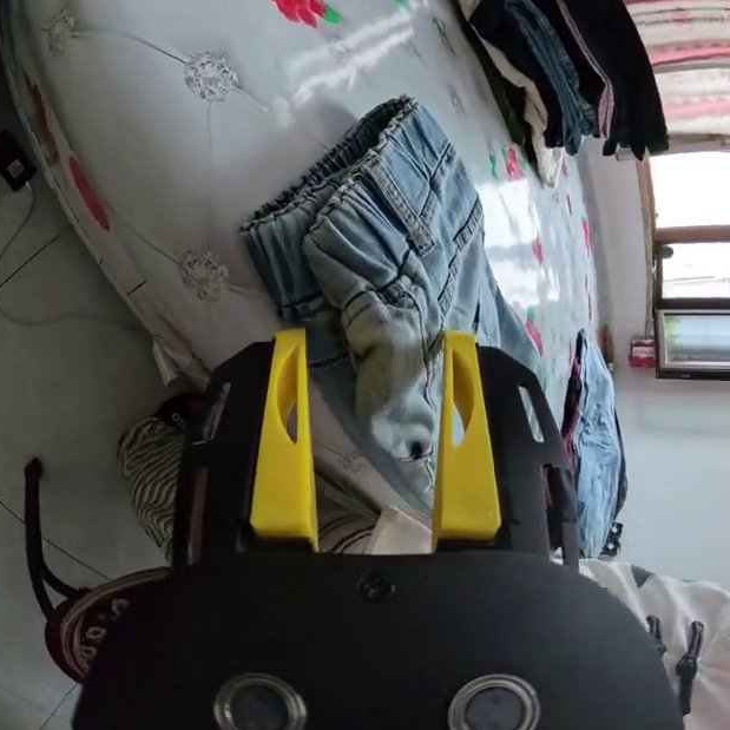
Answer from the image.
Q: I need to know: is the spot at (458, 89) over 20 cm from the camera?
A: Yes
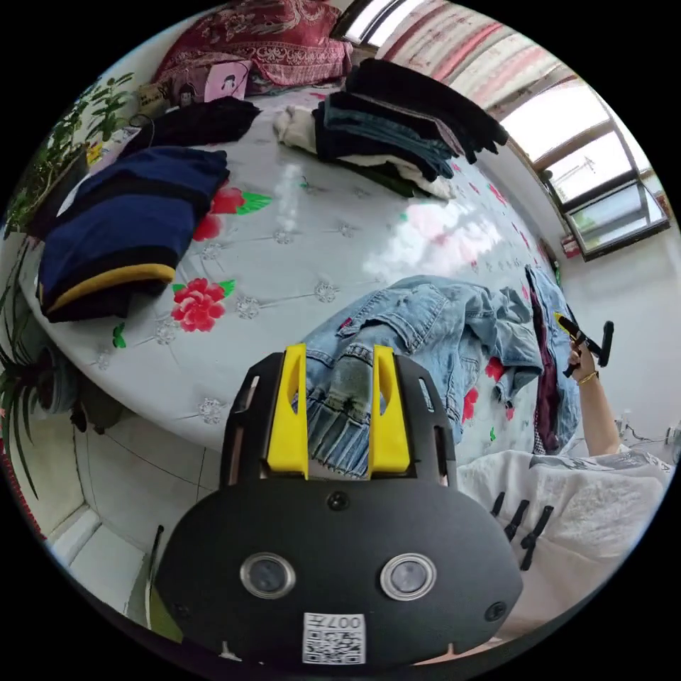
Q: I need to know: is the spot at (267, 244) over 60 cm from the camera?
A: No
